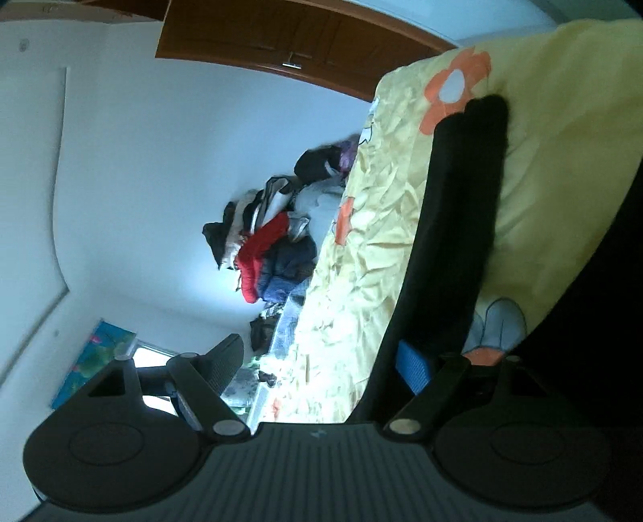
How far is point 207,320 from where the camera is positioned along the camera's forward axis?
3.256 meters

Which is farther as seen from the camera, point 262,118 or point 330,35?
point 262,118

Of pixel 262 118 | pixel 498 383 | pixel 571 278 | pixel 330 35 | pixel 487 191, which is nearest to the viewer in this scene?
pixel 498 383

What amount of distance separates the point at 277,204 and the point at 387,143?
1.836 meters

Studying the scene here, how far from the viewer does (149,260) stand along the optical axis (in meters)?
2.848

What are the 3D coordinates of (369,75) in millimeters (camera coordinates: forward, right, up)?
(1914, 373, 1455)

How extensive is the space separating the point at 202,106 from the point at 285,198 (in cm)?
108.7

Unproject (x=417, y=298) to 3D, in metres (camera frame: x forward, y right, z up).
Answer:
(0.134, 0.045, -0.014)

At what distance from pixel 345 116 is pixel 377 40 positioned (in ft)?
2.247

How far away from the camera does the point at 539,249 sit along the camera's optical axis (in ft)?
0.364

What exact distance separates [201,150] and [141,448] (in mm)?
2644

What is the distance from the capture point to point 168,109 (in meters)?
2.072

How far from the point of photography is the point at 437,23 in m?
0.753

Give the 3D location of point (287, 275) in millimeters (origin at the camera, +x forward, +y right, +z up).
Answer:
(1954, -207, -43)

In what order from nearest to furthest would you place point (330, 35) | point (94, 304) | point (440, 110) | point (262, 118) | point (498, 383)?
point (498, 383)
point (440, 110)
point (330, 35)
point (262, 118)
point (94, 304)

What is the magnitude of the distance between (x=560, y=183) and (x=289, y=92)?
2.377m

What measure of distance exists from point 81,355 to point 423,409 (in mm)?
3507

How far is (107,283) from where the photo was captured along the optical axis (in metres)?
3.015

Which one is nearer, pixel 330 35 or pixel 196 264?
pixel 330 35

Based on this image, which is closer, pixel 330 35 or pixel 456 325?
pixel 456 325

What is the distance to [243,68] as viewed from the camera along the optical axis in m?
1.922

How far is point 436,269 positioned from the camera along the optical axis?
0.134 metres

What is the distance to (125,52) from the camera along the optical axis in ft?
5.691
